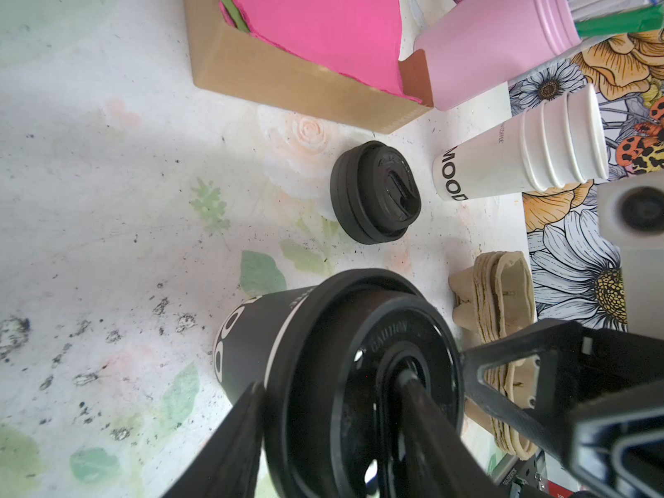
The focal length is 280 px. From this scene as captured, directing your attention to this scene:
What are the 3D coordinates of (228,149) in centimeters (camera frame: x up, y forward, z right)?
(6.6, 19.4, -7.2)

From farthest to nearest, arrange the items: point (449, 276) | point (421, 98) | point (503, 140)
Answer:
point (449, 276)
point (503, 140)
point (421, 98)

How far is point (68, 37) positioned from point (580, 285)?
832mm

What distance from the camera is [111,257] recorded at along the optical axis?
149mm

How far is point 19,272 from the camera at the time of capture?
0.128 meters

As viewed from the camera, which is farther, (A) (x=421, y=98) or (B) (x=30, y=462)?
(A) (x=421, y=98)

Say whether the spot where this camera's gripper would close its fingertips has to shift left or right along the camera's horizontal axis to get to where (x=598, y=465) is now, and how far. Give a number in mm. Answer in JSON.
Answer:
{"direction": "right", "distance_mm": 76}

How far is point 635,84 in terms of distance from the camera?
1.759 ft

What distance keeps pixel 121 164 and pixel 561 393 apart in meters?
0.259

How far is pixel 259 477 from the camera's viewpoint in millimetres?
189

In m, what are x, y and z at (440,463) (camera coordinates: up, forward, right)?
(-0.046, 0.065, 0.025)

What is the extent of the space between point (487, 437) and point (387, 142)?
1.306 ft

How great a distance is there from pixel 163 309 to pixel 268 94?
0.499ft

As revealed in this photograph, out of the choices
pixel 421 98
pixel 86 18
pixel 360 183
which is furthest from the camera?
pixel 421 98

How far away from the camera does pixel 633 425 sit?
0.271 ft

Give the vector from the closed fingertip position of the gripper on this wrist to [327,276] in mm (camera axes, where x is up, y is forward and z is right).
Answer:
(26, 142, -6)

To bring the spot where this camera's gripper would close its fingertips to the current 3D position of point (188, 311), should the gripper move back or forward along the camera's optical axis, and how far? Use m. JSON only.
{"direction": "forward", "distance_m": 0.073}

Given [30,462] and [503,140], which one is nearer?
[30,462]

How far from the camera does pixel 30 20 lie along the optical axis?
0.448 ft

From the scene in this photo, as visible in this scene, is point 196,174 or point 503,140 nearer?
point 196,174

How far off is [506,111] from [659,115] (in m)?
0.261

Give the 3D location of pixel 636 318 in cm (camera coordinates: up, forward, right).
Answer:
(-3.3, 13.8, 15.3)

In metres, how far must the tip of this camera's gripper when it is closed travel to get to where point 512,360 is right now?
0.097

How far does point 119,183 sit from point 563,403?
0.842 feet

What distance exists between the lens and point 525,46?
29.7cm

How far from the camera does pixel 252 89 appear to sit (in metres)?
0.193

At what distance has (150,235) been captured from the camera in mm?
161
